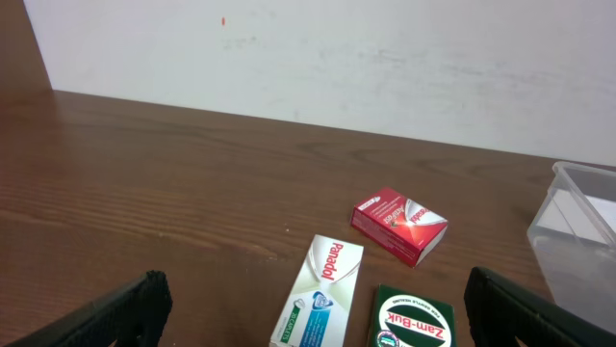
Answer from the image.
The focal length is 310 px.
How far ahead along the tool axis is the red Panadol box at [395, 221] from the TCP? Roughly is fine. Approximately 215 mm.
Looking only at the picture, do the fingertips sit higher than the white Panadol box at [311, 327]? Yes.
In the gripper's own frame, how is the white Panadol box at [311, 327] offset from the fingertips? Right: 1 mm / down: 131 mm / forward: 87 mm.
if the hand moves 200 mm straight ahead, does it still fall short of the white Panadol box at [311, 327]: No.
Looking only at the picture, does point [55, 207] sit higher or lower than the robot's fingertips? Higher.
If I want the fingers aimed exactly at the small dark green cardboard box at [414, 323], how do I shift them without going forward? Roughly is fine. Right: 83 mm / down: 141 mm.
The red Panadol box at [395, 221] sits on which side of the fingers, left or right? Right.
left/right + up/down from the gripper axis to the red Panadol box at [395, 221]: Right: 93 mm / down: 124 mm.
